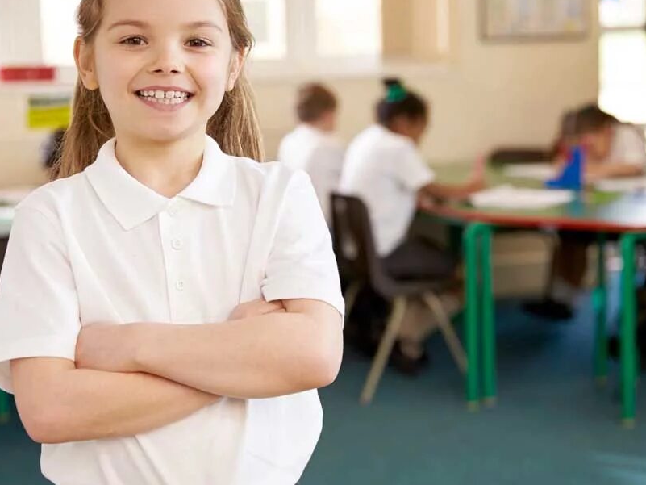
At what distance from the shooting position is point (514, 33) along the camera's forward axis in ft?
19.6

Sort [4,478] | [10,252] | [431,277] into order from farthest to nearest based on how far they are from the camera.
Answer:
[431,277] > [4,478] > [10,252]

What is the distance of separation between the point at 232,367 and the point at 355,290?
11.7 feet

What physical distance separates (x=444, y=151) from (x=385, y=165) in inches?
53.8

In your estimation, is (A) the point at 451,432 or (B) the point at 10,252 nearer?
(B) the point at 10,252

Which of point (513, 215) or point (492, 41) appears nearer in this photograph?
point (513, 215)

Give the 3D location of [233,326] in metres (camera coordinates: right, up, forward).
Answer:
(-0.09, -0.09, 1.31)

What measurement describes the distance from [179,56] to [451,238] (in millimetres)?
4168

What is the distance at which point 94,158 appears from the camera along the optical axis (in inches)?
59.5

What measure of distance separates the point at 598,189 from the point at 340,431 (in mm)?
1428

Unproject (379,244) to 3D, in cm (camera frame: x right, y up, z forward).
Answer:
(21, -1, 469)

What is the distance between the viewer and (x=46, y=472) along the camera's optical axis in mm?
1365

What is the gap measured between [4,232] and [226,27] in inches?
100

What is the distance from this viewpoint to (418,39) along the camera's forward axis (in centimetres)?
613

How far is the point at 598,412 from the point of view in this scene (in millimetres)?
4193

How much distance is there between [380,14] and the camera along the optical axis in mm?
6111

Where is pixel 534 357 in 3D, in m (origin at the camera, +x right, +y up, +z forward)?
(0.83, -0.45, 4.95)

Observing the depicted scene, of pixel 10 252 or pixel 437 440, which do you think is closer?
pixel 10 252

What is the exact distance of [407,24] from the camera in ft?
20.2

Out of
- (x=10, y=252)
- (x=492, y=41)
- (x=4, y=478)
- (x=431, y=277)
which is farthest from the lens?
(x=492, y=41)

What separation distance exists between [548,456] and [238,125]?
249cm

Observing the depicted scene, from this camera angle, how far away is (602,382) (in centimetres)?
455

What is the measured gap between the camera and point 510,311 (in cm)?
582
